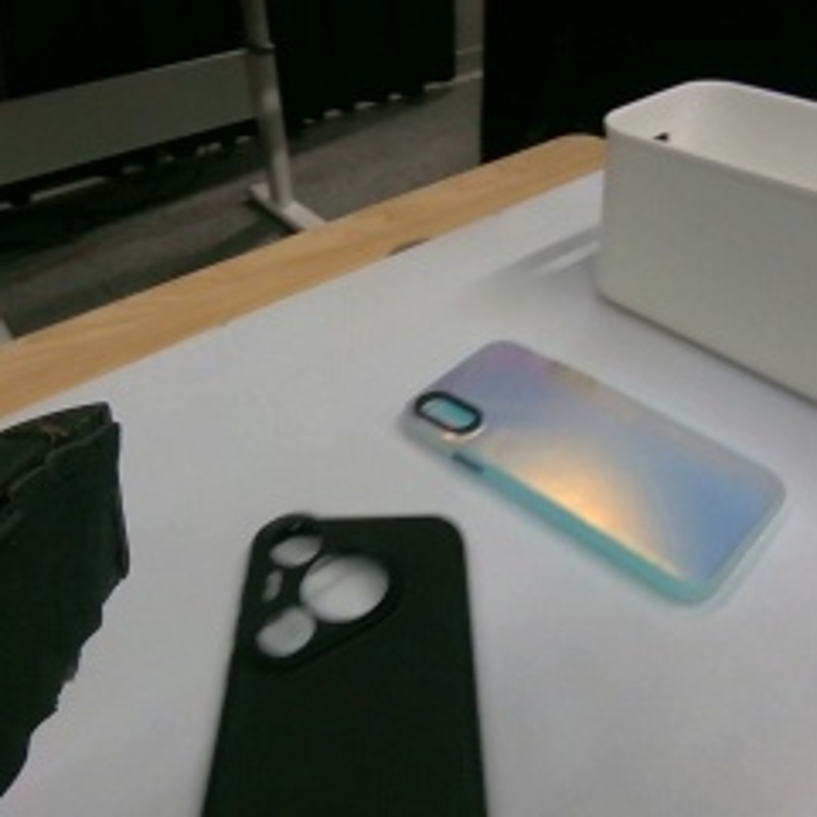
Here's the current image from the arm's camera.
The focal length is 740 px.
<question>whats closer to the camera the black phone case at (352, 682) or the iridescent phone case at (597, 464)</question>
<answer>The black phone case</answer>
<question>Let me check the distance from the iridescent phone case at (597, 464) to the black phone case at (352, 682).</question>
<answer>5.3 in</answer>
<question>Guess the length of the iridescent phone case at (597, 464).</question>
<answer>5.6 in</answer>
